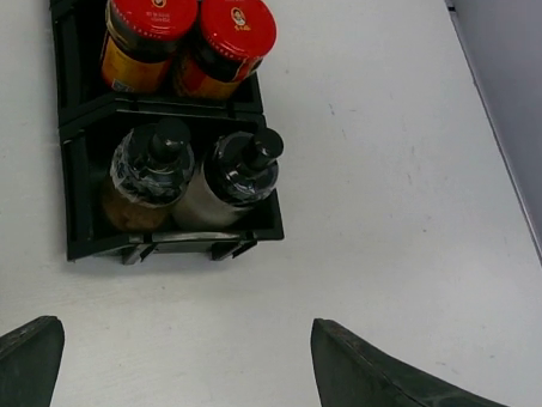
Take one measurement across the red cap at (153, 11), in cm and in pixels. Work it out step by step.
Real span: about 6.1 cm
Opposite edges: (116, 11), (196, 11)
Span in the image = 196 - 116 = 80 px
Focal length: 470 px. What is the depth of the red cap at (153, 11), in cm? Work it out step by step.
Depth = focal length * real span / span in the image = 470 * 6.1 / 80 = 35.8 cm
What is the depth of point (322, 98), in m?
0.57
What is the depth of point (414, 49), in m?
0.65
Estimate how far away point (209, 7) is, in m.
0.36
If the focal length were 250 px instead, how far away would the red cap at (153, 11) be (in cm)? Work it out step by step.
Depth = focal length * real span / span in the image = 250 * 6.1 / 80 = 19.1 cm
